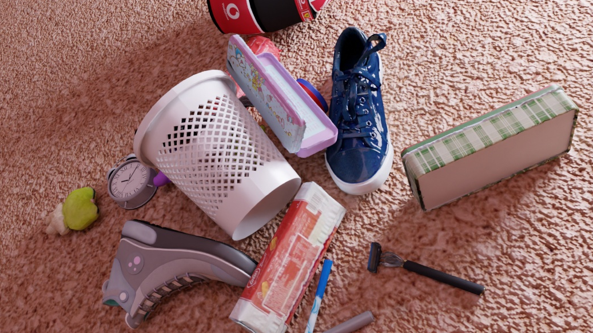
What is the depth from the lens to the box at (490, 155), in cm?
67.6
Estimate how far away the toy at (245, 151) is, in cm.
90.5
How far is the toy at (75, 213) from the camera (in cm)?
99.3
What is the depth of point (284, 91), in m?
0.747
